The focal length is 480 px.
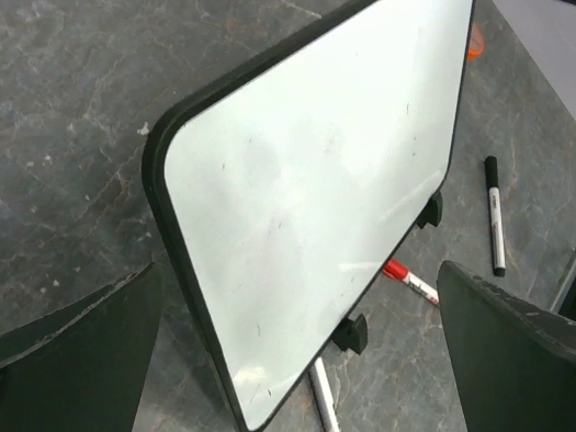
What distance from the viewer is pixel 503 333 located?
98mm

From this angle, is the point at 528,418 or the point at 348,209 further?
the point at 348,209

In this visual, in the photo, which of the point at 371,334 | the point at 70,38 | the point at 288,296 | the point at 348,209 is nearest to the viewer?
the point at 288,296

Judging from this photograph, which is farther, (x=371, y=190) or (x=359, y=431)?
(x=359, y=431)

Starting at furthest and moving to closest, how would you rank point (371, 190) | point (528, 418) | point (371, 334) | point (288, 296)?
point (371, 334) → point (371, 190) → point (288, 296) → point (528, 418)

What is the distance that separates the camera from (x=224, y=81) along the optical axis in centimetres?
16.0

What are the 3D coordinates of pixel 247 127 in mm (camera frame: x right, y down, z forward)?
(-15, -32, 175)

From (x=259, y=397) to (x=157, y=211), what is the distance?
0.15m

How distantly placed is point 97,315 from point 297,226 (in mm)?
137

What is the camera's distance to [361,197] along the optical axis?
11.24 inches

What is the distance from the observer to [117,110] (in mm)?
326

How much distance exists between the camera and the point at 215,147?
165 mm

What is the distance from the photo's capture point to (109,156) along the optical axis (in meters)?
0.31

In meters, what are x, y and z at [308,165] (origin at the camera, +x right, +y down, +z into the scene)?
(0.010, -0.024, 0.221)

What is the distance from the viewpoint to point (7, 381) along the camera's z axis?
7.2cm

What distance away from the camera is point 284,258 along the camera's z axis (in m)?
0.23

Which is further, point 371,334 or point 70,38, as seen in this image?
point 371,334

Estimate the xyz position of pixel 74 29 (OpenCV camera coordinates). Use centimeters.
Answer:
(-14.7, -12.9, 33.1)

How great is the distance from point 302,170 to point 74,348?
0.464 feet

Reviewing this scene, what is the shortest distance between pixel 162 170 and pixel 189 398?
184mm

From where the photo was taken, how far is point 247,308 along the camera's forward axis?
21.9cm

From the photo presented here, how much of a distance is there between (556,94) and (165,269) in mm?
688

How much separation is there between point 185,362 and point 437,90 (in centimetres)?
24.8
